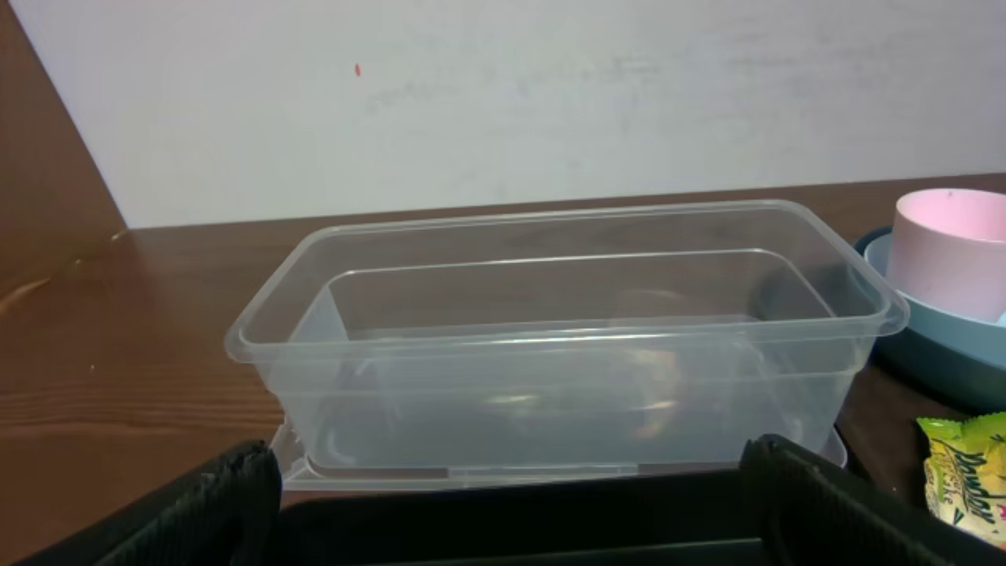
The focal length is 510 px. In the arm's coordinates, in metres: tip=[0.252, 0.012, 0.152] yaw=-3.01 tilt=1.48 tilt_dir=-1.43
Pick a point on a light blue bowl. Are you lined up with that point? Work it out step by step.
Light blue bowl: at (972, 337)
Where the gripper would land if it went straight down: below the picture
Offset right in the picture ~ 0.255 m
Offset up in the picture ~ 0.165 m
Picture right, in the arm's axes = (cos(yaw), sin(yaw)) = (cos(-3.01), sin(-3.01)) = (-0.991, -0.131)
Picture up, in the arm's axes = (-sin(yaw), cos(yaw)) = (0.131, -0.991)
Move = offset right * picture right + offset up * picture up = 0.255 * (-0.991, -0.131) + 0.165 * (0.131, -0.991) = (-0.231, -0.197) m
Goal = tip + move = (0.252, 0.012) + (-0.231, -0.197) = (0.021, -0.185) m
Length of the move = sqrt((-0.231)**2 + (-0.197)**2) = 0.304 m
Lined up (within 0.02 m)? 0.304 >= 0.02, so no
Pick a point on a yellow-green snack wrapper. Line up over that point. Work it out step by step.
Yellow-green snack wrapper: at (965, 463)
Where the gripper would land if it went straight down: below the picture
Offset right in the picture ~ 0.223 m
Offset up in the picture ~ 0.110 m
Picture right, in the arm's axes = (cos(yaw), sin(yaw)) = (cos(-3.01), sin(-3.01)) = (-0.991, -0.131)
Picture up, in the arm's axes = (-sin(yaw), cos(yaw)) = (0.131, -0.991)
Move = offset right * picture right + offset up * picture up = 0.223 * (-0.991, -0.131) + 0.110 * (0.131, -0.991) = (-0.207, -0.138) m
Goal = tip + move = (0.252, 0.012) + (-0.207, -0.138) = (0.045, -0.126) m
Length of the move = sqrt((-0.207)**2 + (-0.138)**2) = 0.249 m
Lined up before the move (within 0.02 m)? 0.249 >= 0.02, so no
